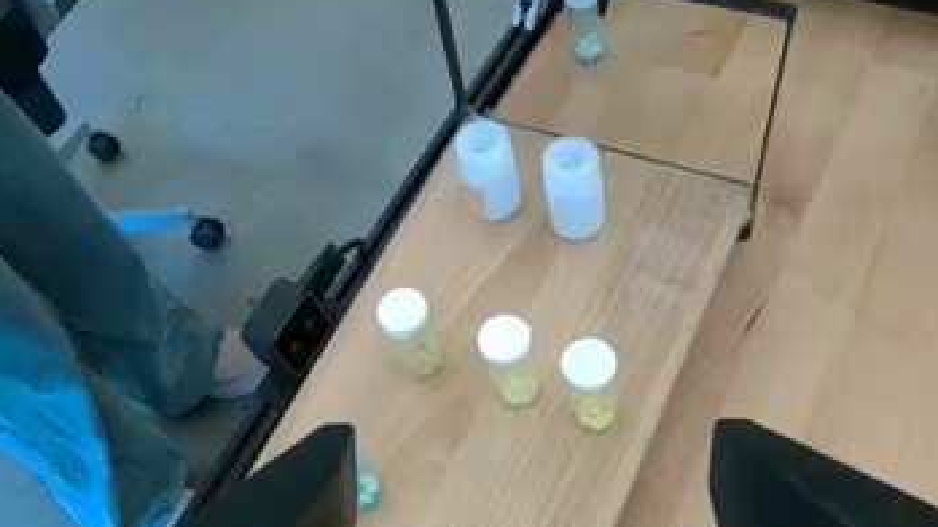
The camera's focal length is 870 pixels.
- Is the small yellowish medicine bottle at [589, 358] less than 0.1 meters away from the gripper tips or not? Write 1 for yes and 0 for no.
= 0
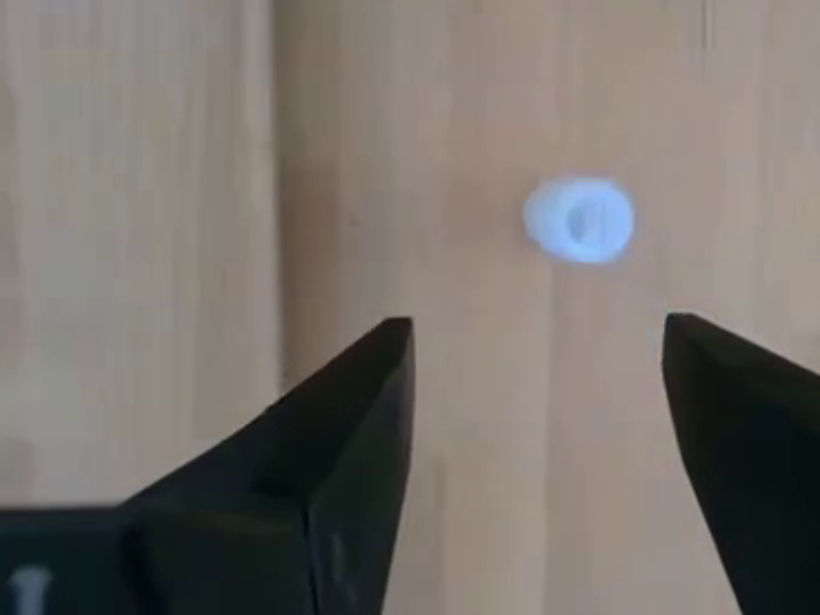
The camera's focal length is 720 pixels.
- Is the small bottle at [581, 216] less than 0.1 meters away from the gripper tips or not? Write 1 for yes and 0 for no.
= 0
